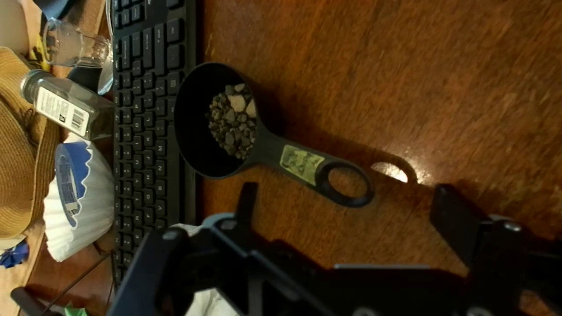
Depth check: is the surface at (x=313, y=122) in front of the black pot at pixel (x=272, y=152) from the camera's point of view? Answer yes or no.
no
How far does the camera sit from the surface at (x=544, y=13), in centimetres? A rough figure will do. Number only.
15
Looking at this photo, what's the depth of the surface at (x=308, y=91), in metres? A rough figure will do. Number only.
0.23
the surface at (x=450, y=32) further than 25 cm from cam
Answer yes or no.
no
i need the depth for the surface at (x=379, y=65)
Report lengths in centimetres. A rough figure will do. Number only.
19
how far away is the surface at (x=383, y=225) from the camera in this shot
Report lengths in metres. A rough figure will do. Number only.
0.19
